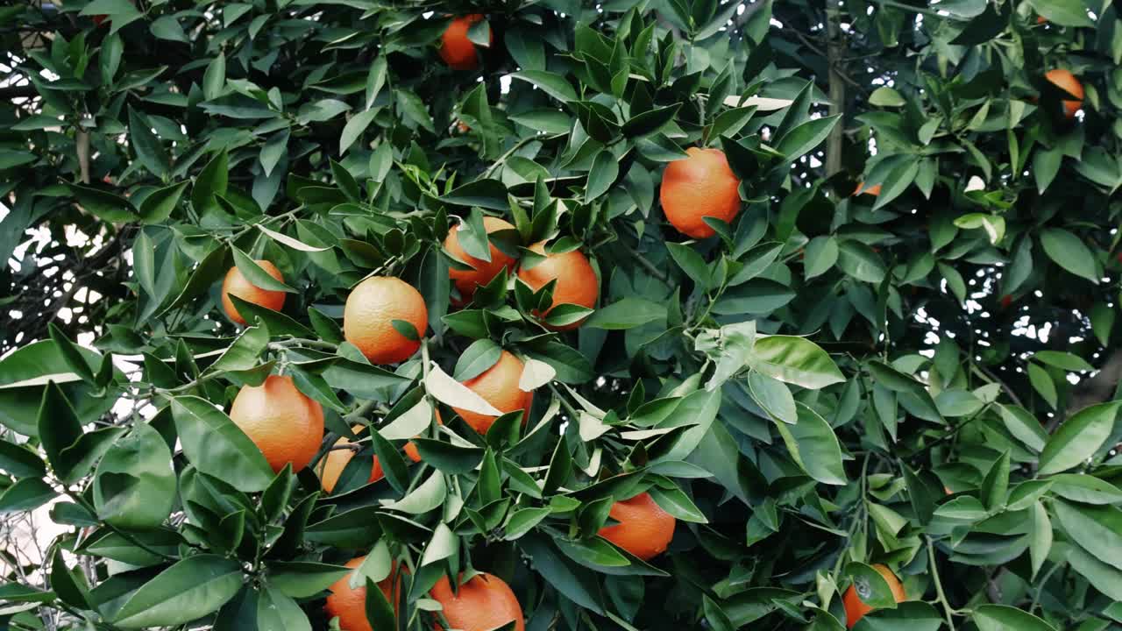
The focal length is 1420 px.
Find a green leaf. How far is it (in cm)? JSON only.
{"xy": [182, 593], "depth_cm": 98.7}
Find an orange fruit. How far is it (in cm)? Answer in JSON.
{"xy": [280, 421], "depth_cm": 108.2}
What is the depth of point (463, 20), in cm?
147.5
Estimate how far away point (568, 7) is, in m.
1.456
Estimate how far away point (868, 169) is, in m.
1.531
